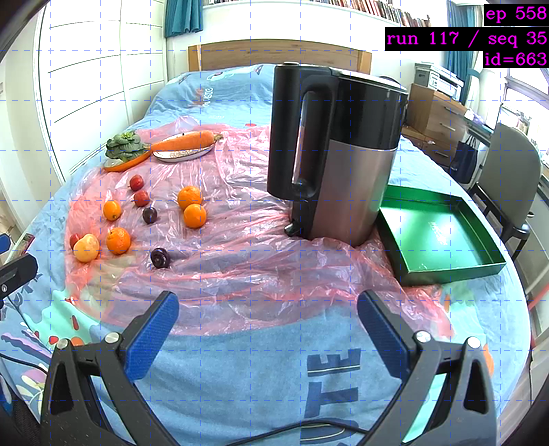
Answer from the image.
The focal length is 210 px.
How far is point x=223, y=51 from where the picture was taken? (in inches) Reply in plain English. From the viewpoint of this photo, point x=223, y=51 is 50.4 inches away.
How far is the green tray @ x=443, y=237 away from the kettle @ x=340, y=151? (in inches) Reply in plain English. The segment joining the green tray @ x=443, y=237 and the kettle @ x=340, y=151 has a length of 11.6 inches.
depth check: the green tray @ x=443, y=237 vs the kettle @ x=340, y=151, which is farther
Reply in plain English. Comparing the kettle @ x=340, y=151 and the green tray @ x=443, y=237, the more distant object is the green tray.
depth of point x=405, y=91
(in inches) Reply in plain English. From the lens, point x=405, y=91 is about 6.2 inches away.
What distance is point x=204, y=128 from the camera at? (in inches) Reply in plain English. As far as I can tell, point x=204, y=128 is 24.7 inches from the camera.
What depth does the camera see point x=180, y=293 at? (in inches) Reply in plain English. The estimated depth of point x=180, y=293 from the camera is 9.2 inches.
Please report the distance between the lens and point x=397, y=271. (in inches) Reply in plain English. Seen from the camera, point x=397, y=271 lies at a depth of 9.6 inches.
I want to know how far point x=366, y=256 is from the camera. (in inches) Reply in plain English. The camera sees point x=366, y=256 at a depth of 10.8 inches.
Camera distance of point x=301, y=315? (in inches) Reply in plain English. Point x=301, y=315 appears at a camera distance of 8.5 inches.
